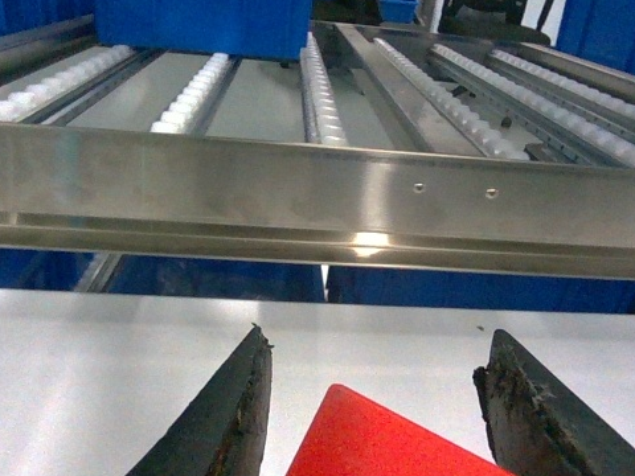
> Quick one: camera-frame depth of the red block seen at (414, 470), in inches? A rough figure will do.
~3 in.
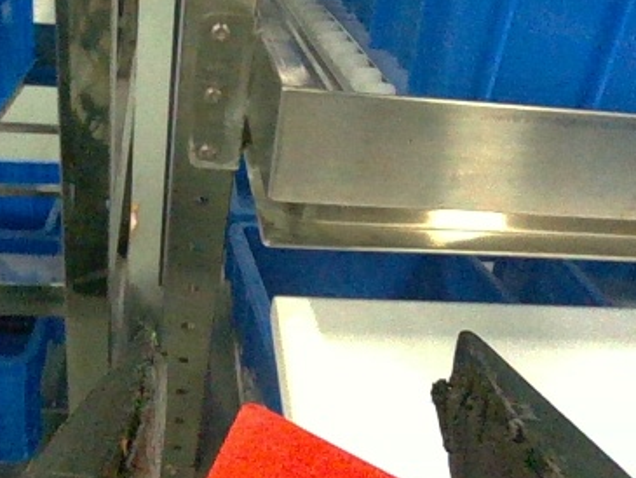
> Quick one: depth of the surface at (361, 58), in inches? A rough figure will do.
~20 in.
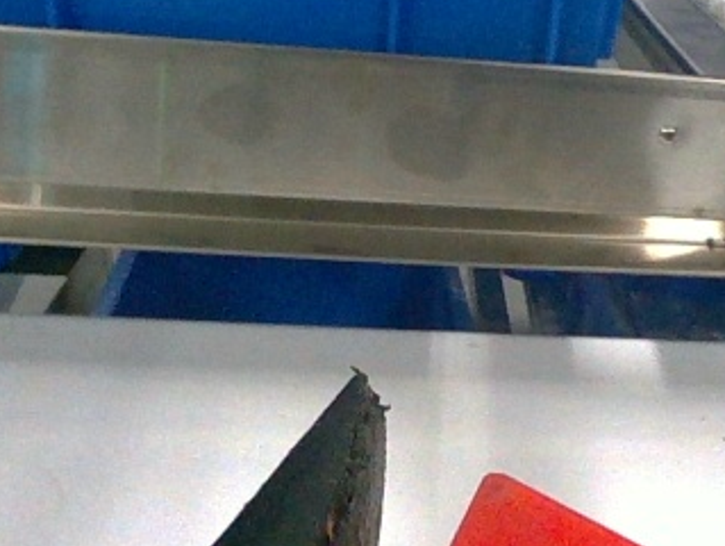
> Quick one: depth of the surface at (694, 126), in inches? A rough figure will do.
~15 in.
